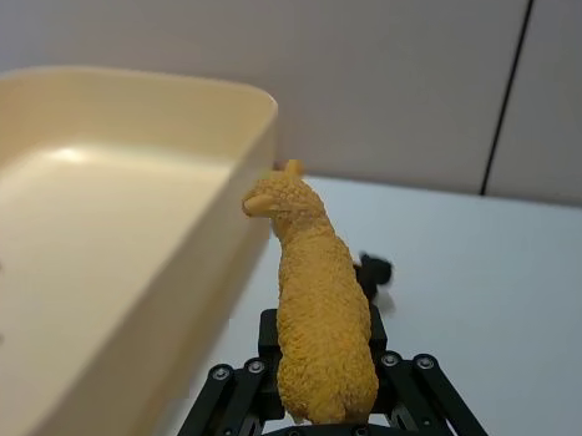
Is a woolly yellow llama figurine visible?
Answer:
Yes.
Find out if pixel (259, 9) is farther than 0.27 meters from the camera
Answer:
Yes.
